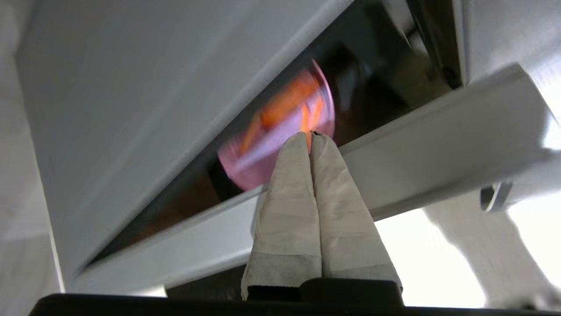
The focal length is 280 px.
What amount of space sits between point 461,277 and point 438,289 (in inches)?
1.22

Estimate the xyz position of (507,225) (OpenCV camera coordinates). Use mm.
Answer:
(241, 72, 298)

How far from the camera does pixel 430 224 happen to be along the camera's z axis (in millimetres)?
338

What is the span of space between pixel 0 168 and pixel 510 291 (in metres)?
0.937

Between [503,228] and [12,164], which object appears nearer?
[503,228]

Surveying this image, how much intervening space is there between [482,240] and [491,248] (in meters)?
0.011

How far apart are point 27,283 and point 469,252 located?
3.827 feet

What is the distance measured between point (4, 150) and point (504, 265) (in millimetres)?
880

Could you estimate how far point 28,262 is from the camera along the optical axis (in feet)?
2.928

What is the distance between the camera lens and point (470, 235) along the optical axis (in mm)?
315

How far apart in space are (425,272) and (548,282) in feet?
0.370

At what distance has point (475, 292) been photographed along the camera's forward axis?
317 mm

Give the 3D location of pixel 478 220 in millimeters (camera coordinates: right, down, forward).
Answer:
(218, 70, 309)

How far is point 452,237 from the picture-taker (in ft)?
1.066

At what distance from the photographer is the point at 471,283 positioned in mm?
318

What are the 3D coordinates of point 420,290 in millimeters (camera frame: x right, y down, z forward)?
(173, 166, 349)

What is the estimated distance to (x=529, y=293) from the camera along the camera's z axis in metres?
0.293

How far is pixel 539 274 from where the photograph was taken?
0.286 meters

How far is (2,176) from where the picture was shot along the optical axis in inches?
25.18

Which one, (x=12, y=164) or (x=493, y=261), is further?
(x=12, y=164)
